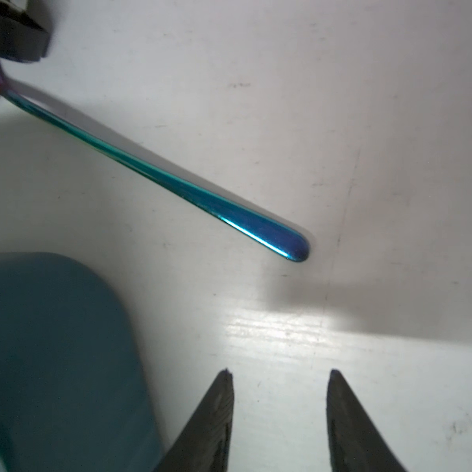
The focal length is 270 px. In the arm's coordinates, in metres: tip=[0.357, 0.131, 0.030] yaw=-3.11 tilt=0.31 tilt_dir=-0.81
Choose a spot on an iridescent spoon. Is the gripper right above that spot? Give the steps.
Iridescent spoon: pixel (155, 177)
Spot straight below the gripper: (283, 343)
Offset right in the image ≈ -0.053 m
Offset up in the image ≈ 0.068 m
Image right, in the arm's axes = (cos(yaw), sin(yaw)) = (cos(-3.11), sin(-3.11)) = (-1.000, -0.032)
Image up, in the arm's axes = (-sin(yaw), cos(yaw)) = (0.032, -1.000)
Move = offset right × image right + offset up × image up = -0.053 × (-1.000, -0.032) + 0.068 × (0.032, -1.000) = (0.055, -0.066) m
New position = tip + move = (0.357, 0.131) + (0.055, -0.066) = (0.412, 0.065) m
Length of the move = √(0.055² + (-0.066)²) = 0.086 m
Lined up (within 0.02 m)? 0.086 ≥ 0.02, so no
